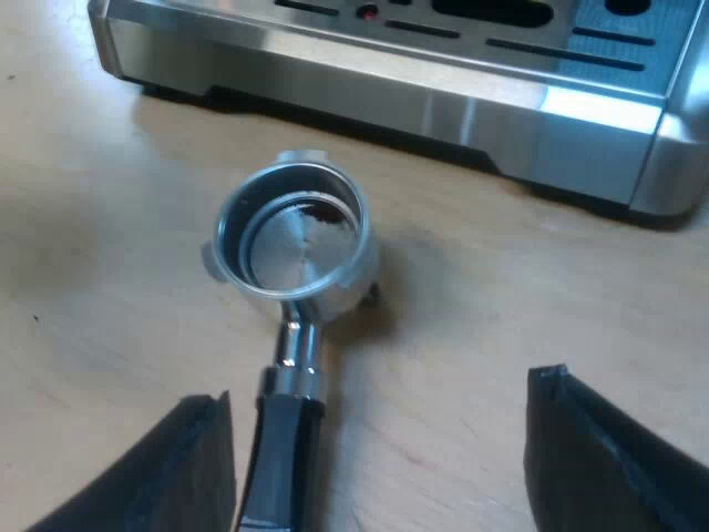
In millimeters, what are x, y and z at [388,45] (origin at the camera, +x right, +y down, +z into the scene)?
(11, -105, 307)

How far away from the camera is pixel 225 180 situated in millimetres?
356

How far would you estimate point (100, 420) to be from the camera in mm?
291

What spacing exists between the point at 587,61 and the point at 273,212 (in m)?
0.14

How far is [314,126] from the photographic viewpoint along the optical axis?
0.37 meters

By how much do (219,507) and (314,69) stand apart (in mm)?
248

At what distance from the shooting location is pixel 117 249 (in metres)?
0.34

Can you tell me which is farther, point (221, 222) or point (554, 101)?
point (554, 101)

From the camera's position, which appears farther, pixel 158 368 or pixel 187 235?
pixel 187 235

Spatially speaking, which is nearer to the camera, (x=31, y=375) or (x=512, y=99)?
(x=512, y=99)

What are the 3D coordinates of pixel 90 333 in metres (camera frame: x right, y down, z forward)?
(-0.127, 0.025, 0.316)

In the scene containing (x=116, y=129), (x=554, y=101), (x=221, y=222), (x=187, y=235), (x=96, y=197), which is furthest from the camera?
(x=116, y=129)

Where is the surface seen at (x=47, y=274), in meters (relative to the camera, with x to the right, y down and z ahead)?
(-0.158, -0.002, 0.340)

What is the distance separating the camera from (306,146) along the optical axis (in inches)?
14.17

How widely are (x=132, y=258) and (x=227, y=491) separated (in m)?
0.24

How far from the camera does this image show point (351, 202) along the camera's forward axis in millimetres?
257

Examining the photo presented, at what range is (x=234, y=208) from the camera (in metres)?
0.26

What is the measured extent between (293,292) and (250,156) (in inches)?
5.82

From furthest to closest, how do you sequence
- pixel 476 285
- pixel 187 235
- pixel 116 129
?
pixel 116 129, pixel 187 235, pixel 476 285

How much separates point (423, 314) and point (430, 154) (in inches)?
3.68

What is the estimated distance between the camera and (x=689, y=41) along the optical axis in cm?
27.8

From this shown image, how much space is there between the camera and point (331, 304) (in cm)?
24.8

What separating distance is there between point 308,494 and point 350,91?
182mm
